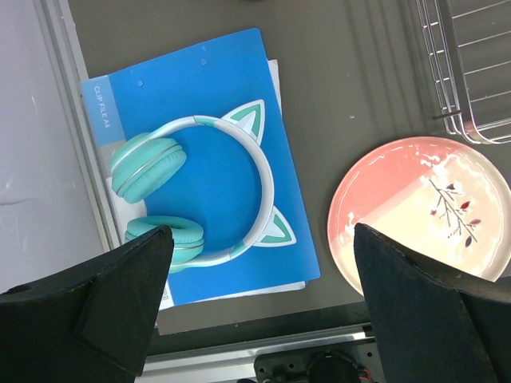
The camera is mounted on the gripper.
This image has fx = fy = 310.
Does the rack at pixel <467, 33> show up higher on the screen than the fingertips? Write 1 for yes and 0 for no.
1.
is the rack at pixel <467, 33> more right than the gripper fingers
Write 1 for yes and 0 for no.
1
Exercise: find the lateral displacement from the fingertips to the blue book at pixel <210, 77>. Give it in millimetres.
Left by 64 mm.
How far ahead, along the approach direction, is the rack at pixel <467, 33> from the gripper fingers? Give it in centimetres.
About 27.7 cm.
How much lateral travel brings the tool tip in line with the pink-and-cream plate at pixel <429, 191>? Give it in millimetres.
Right by 195 mm.
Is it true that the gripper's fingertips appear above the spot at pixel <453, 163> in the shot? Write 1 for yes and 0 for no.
0.
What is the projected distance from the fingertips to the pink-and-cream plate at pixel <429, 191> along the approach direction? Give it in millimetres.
About 152 mm.
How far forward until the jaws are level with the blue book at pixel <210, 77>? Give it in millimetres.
About 269 mm.
